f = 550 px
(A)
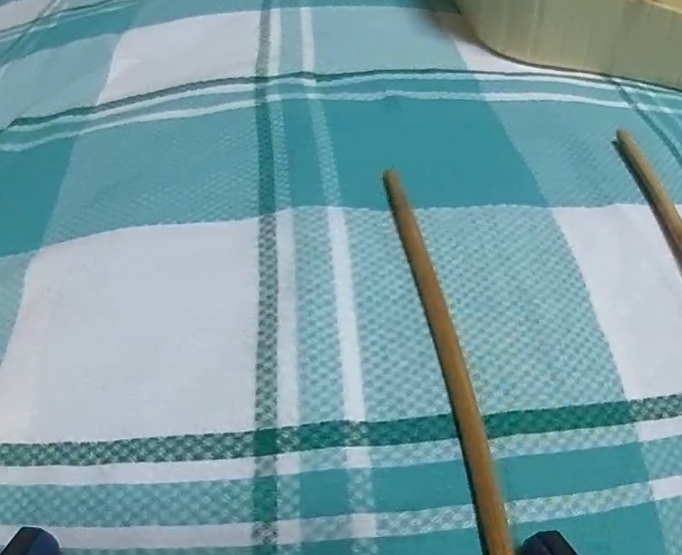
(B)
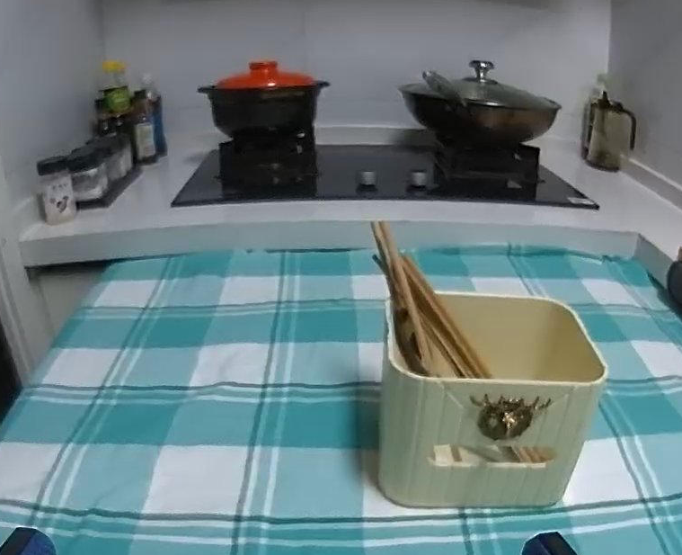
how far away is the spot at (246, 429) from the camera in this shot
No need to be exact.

48 cm

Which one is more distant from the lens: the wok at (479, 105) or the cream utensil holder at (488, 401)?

the wok

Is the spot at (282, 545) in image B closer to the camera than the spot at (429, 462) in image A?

nope

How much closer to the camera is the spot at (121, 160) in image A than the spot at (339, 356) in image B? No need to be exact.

39 cm

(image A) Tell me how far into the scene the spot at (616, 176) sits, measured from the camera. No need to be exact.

20 cm

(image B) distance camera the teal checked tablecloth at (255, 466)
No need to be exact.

44 cm

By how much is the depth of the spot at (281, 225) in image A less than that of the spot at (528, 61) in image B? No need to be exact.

111 cm

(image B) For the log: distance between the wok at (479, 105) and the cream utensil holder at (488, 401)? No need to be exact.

71 cm

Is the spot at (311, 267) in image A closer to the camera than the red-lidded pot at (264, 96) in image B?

yep

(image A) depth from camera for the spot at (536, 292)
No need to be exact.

15 cm

